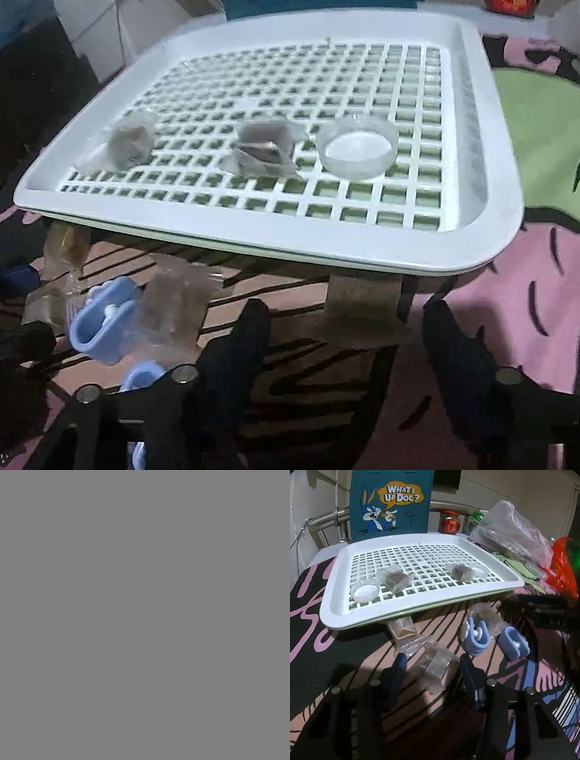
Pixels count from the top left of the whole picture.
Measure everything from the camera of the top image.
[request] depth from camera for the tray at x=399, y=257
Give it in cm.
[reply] 10.3 centimetres
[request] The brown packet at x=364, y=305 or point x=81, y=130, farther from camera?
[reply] Point x=81, y=130
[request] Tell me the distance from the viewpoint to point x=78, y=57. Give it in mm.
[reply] 483 millimetres
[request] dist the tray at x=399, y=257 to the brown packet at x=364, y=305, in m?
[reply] 0.037 metres
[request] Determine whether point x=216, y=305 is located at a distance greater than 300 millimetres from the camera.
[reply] No
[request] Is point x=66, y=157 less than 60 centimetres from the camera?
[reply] Yes
